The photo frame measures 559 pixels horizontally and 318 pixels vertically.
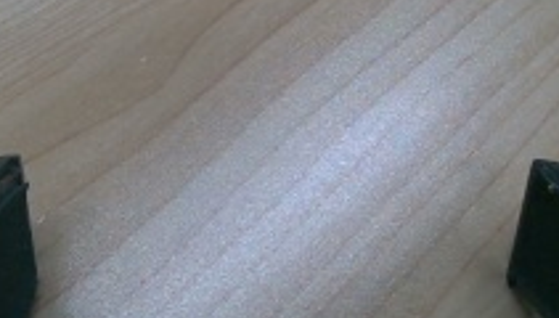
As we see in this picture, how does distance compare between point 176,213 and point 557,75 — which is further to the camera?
point 557,75

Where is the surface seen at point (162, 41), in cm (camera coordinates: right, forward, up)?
(-2.5, 12.3, 2.5)

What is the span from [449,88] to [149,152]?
63mm

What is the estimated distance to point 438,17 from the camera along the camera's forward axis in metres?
0.133

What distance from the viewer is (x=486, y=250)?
0.108 meters

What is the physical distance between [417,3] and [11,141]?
9.2 centimetres

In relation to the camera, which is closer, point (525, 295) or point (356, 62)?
point (525, 295)

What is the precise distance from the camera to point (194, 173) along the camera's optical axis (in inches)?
4.31

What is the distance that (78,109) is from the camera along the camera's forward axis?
11.4 centimetres

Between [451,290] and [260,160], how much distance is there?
0.042 m

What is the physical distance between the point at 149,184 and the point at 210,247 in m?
0.017

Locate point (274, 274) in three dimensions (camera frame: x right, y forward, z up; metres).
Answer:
(-0.001, 0.102, -0.021)

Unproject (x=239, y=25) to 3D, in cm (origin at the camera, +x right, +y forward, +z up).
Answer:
(-0.9, 12.7, 2.9)

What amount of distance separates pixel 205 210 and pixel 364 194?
0.030 metres

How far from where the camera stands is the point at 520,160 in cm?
11.8

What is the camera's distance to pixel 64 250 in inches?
3.93

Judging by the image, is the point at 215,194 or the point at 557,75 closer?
the point at 215,194

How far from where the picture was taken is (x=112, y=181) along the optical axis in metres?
0.107

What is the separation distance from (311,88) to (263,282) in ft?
0.139

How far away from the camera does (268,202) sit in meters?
0.108

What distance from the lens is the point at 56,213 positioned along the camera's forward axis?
0.103 m
